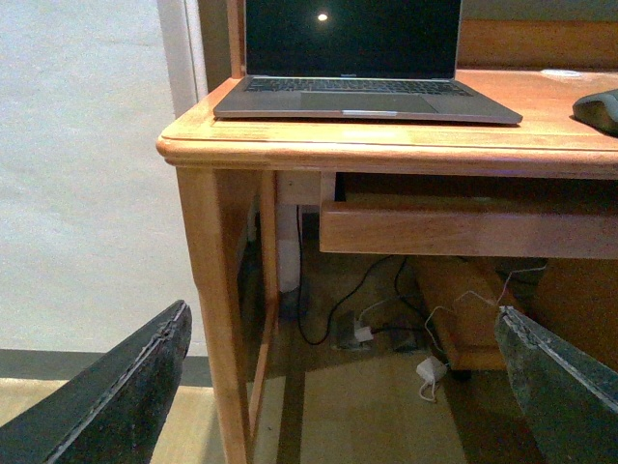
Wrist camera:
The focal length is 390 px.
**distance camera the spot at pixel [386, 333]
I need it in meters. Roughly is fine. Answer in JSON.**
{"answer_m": 1.13}

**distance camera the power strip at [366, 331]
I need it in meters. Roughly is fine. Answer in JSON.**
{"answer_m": 1.12}

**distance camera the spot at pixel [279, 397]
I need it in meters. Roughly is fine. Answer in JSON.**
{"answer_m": 0.93}

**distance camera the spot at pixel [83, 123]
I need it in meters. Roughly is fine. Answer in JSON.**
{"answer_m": 0.62}

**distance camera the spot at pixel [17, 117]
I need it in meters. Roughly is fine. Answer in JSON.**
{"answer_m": 0.61}

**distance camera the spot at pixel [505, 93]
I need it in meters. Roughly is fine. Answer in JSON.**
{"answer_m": 0.51}

